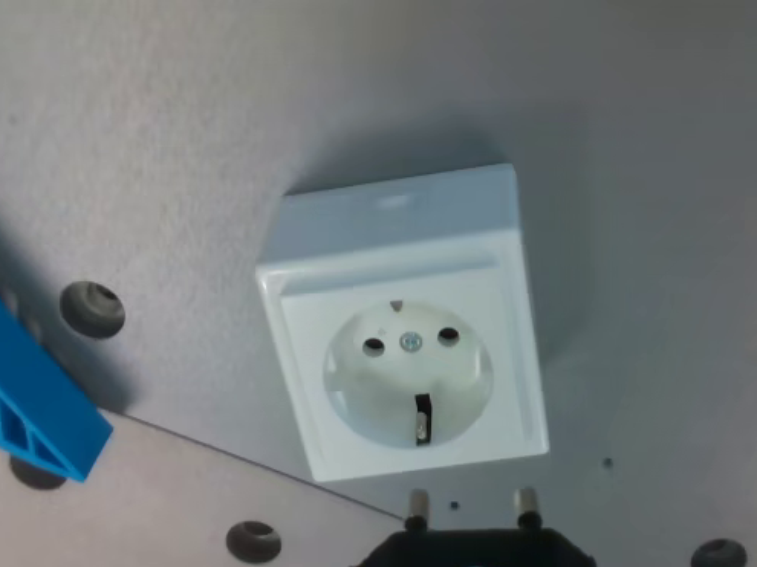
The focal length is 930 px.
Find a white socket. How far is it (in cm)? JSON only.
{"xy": [395, 291], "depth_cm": 20.5}
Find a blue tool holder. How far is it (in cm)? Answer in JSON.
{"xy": [25, 405], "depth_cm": 24.6}
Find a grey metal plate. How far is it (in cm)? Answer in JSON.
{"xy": [728, 161], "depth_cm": 24.0}
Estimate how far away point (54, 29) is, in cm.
22.8
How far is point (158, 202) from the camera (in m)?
0.249
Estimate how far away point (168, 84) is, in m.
0.233
